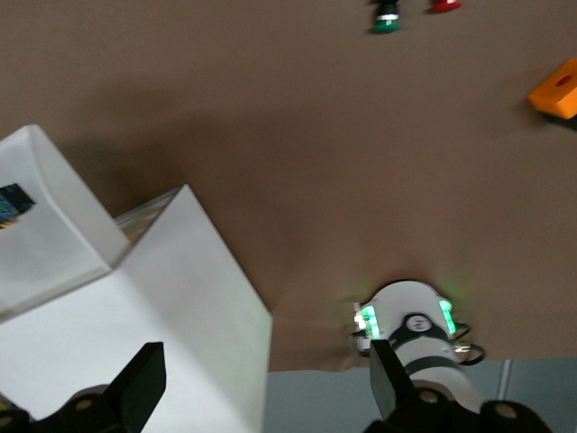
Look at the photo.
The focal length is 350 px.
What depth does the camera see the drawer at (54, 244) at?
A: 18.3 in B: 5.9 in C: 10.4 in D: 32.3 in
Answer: A: 18.3 in
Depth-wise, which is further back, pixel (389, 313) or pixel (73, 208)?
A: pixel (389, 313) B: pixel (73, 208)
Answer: A: pixel (389, 313)
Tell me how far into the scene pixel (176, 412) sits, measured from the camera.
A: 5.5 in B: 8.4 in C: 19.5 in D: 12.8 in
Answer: C: 19.5 in
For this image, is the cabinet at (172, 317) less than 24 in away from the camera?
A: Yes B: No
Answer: A: Yes
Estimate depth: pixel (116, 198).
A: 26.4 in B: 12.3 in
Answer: A: 26.4 in
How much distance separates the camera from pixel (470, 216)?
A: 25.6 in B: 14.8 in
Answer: A: 25.6 in
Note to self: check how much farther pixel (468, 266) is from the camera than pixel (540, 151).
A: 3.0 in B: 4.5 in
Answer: B: 4.5 in
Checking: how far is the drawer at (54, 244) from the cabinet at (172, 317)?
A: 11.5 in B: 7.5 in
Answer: B: 7.5 in
